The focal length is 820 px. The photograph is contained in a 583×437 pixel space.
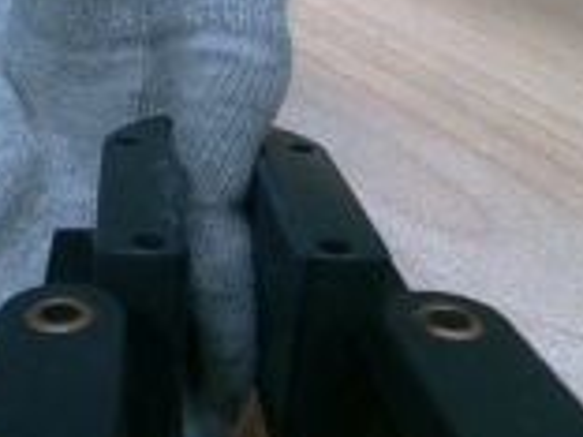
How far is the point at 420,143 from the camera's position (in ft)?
0.409

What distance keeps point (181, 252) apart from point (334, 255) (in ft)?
0.044

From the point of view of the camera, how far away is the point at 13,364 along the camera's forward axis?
5.9 centimetres

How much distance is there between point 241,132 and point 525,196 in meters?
0.050

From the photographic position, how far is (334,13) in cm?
13.6

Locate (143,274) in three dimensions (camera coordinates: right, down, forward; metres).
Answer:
(-0.013, 0.005, 0.070)

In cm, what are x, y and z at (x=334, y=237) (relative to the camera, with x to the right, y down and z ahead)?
(0.4, 0.2, 7.6)

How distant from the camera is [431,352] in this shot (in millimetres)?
67

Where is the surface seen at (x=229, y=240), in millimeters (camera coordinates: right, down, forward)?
(-7, 2, 89)

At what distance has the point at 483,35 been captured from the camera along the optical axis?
0.441ft

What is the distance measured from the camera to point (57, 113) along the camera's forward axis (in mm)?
98

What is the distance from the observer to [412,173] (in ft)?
0.402

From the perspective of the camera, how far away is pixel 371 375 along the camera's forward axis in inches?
2.86

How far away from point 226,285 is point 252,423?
0.022 meters

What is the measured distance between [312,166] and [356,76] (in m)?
0.046

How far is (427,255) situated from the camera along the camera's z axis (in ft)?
0.383
